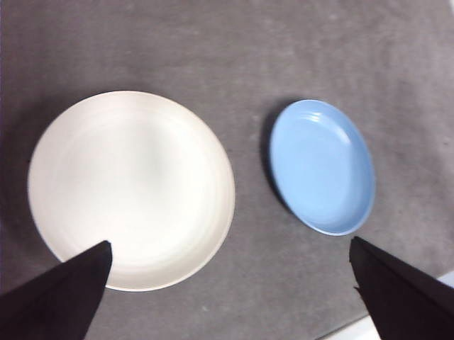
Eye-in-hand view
Is the claim 'the blue plate at column 322, row 166 is not on the left side of the photo' correct?
Answer: Yes.
If the blue plate at column 322, row 166 slid sideways at a constant speed, which way, right or left, would get it out of the photo sooner?
Answer: Right.
